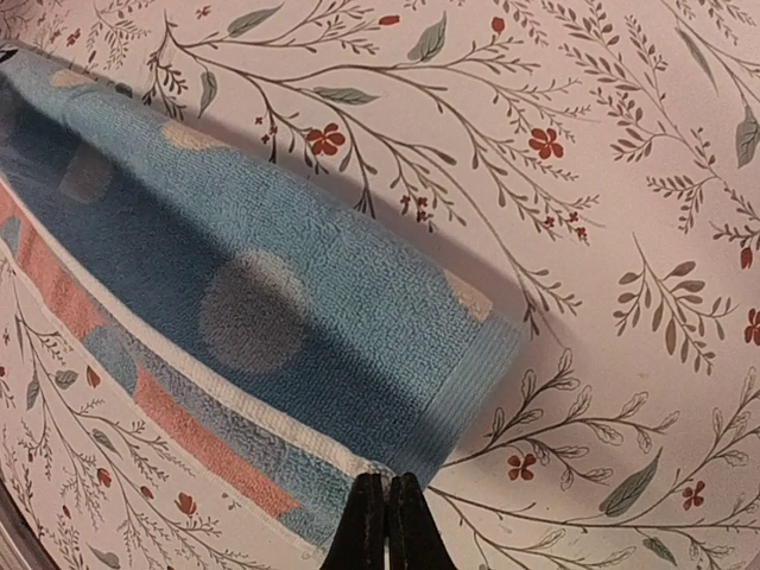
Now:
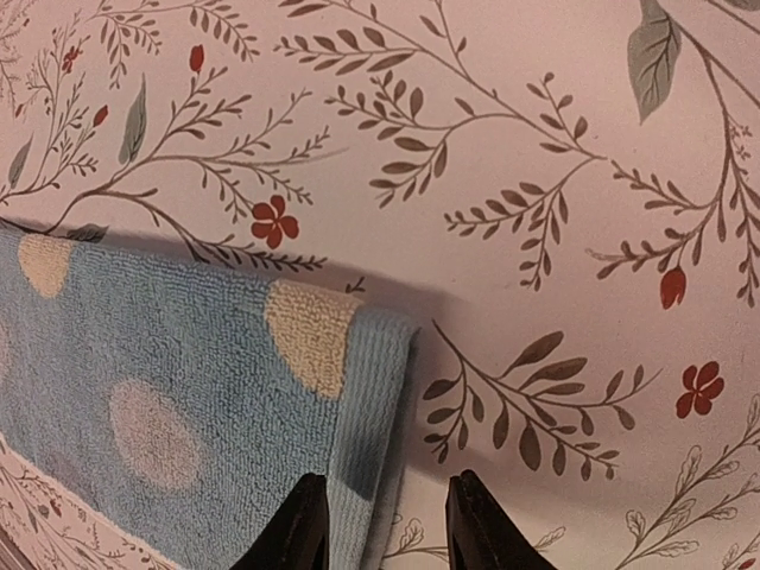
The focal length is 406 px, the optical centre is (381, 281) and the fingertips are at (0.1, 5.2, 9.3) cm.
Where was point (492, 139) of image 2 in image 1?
[672, 148]
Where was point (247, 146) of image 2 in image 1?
[535, 93]
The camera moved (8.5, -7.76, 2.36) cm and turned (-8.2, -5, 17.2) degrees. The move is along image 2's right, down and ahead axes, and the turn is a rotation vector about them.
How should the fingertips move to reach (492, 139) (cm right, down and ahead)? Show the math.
In image 1: (672, 148)
Lens distortion: too large to triangulate
Estimated depth ≈ 9.2 cm
Right of the camera ≈ 2.7 cm
Down from the camera ≈ -3.4 cm
Offset = (right, down, depth) - fingertips = (2.7, -3.4, 9.2) - (0.1, 5.2, 9.3) = (2.6, -8.6, -0.1) cm
Would the fingertips close on that exact spot? no
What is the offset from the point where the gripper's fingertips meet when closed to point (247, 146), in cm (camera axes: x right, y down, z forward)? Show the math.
In image 1: (535, 93)
Lens distortion: too large to triangulate
Estimated depth ≈ 10.7 cm
Right of the camera ≈ -3.8 cm
Down from the camera ≈ -3.9 cm
Offset = (right, down, depth) - fingertips = (-3.8, -3.9, 10.7) - (0.1, 5.2, 9.3) = (-3.9, -9.1, 1.4) cm
Would the fingertips close on that exact spot? no
